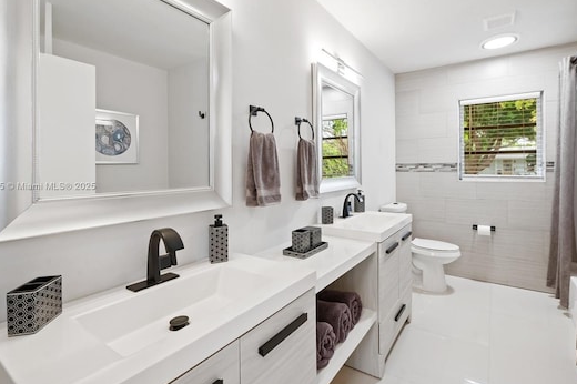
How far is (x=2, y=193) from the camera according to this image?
0.84m

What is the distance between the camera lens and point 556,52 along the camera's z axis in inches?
105

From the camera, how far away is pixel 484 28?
7.87 ft

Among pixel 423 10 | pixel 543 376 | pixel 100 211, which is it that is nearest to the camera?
pixel 100 211

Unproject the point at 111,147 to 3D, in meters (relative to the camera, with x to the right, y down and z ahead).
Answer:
(-0.60, -0.16, 1.08)

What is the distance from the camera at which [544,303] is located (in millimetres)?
2616

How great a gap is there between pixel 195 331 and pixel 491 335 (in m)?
2.36

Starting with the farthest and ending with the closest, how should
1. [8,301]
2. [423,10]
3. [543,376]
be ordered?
[423,10], [543,376], [8,301]

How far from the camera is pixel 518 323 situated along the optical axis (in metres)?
2.31

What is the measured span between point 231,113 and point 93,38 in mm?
563

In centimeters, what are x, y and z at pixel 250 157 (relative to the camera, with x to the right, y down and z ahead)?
(-19, -18, 152)

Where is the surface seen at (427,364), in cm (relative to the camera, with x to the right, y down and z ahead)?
(90, 111, 190)

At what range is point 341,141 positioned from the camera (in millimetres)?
2385

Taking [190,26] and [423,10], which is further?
[423,10]

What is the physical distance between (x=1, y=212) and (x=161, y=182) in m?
0.46

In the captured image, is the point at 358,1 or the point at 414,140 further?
the point at 414,140

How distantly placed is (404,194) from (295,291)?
291 centimetres

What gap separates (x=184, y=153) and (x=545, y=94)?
3356mm

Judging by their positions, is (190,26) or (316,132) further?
(316,132)

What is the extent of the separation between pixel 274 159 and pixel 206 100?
0.44m

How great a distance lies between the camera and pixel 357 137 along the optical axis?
260 centimetres

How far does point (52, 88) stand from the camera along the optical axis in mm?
921

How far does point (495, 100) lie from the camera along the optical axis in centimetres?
301
